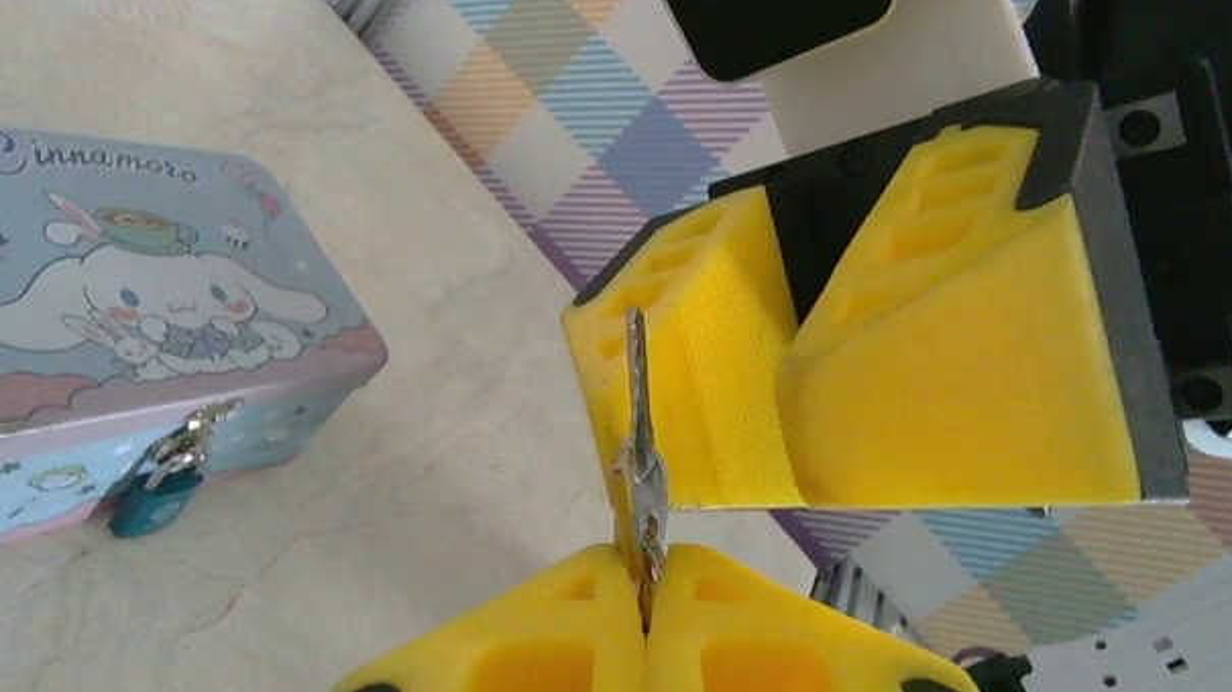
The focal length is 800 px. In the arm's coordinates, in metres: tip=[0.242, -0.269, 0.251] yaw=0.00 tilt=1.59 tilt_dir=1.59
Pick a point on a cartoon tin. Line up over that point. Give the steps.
Cartoon tin: pixel (143, 292)
Where the gripper would land: (646, 596)
Gap right in the picture ≈ -0.103 m
Gap up in the picture ≈ 0.185 m
Picture right, in the arm's axes = (cos(yaw), sin(yaw)) = (cos(0.00), sin(0.00)) = (1.000, 0.000)
Picture up, in the arm's axes = (-sin(yaw), cos(yaw)) = (0.000, 1.000)
Move = gap right · picture right + gap up · picture up = -0.103 · (1.000, 0.000) + 0.185 · (0.000, 1.000) = (-0.103, 0.185) m
New position = tip + move = (0.242, -0.269) + (-0.103, 0.185) = (0.139, -0.084) m
Length of the move = √((-0.103)² + 0.185²) = 0.212 m
Lined up already (within 0.02 m)? 0.212 ≥ 0.02, so no
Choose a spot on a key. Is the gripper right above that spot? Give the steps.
Key: pixel (640, 454)
Where the gripper would land: (646, 596)
Gap right in the picture ≈ -0.011 m
Gap up in the picture ≈ 0.005 m
Picture right, in the arm's axes = (cos(yaw), sin(yaw)) = (cos(0.00), sin(0.00)) = (1.000, 0.000)
Picture up, in the arm's axes = (-sin(yaw), cos(yaw)) = (0.000, 1.000)
Move = gap right · picture right + gap up · picture up = -0.011 · (1.000, 0.000) + 0.005 · (0.000, 1.000) = (-0.011, 0.005) m
New position = tip + move = (0.242, -0.269) + (-0.011, 0.005) = (0.231, -0.264) m
Length of the move = √((-0.011)² + 0.005²) = 0.012 m
Lined up (within 0.02 m)? 0.012 < 0.02, so yes
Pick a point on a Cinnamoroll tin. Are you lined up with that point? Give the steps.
Cinnamoroll tin: pixel (182, 312)
Where the gripper would land: (646, 596)
Gap right in the picture ≈ -0.089 m
Gap up in the picture ≈ 0.188 m
Picture right, in the arm's axes = (cos(yaw), sin(yaw)) = (cos(0.00), sin(0.00)) = (1.000, 0.000)
Picture up, in the arm's axes = (-sin(yaw), cos(yaw)) = (0.000, 1.000)
Move = gap right · picture right + gap up · picture up = -0.089 · (1.000, 0.000) + 0.188 · (0.000, 1.000) = (-0.089, 0.188) m
New position = tip + move = (0.242, -0.269) + (-0.089, 0.188) = (0.153, -0.081) m
Length of the move = √((-0.089)² + 0.188²) = 0.208 m
Lined up (within 0.02 m)? 0.208 ≥ 0.02, so no
